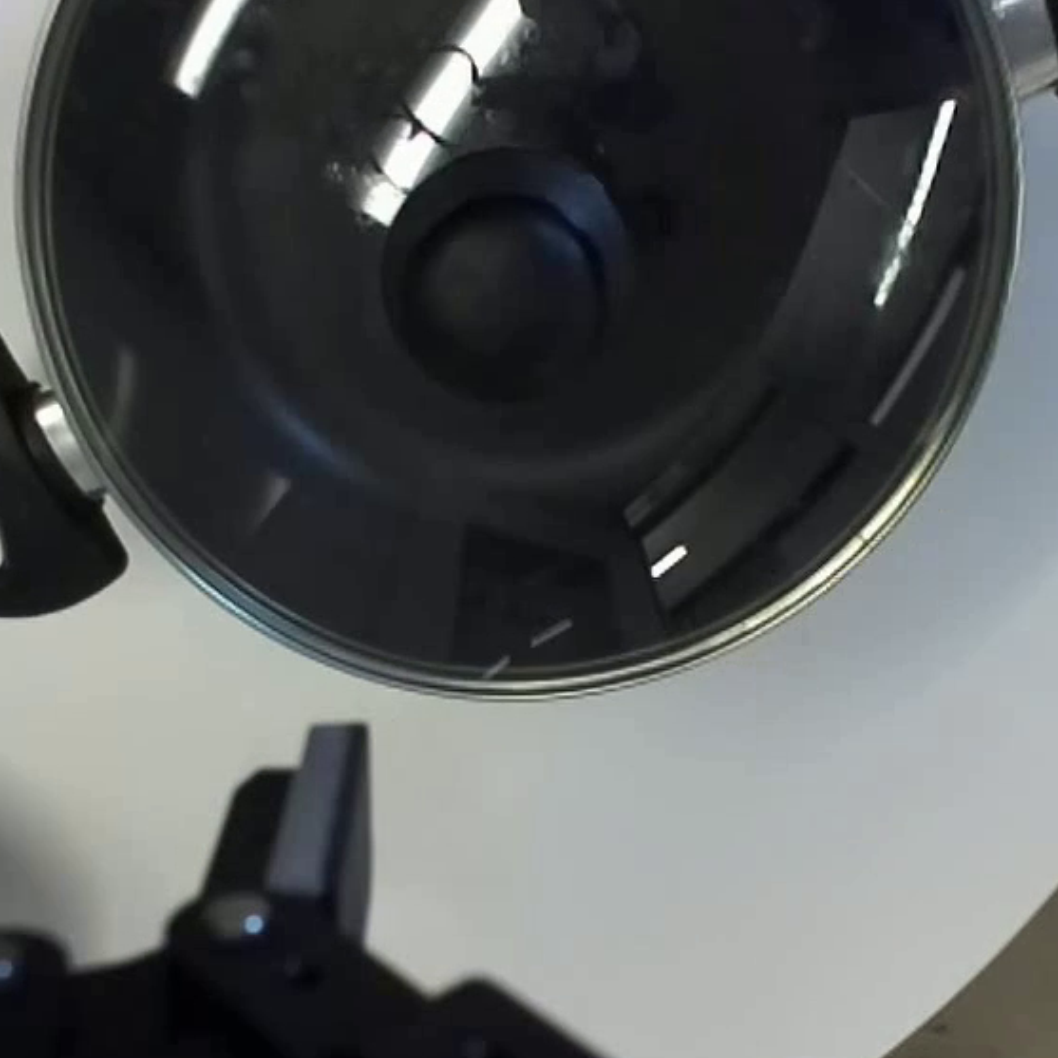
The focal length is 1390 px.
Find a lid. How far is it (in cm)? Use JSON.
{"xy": [521, 213], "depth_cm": 30.4}
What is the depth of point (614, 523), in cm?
47.0
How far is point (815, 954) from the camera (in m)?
0.57
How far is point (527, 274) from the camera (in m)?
0.30
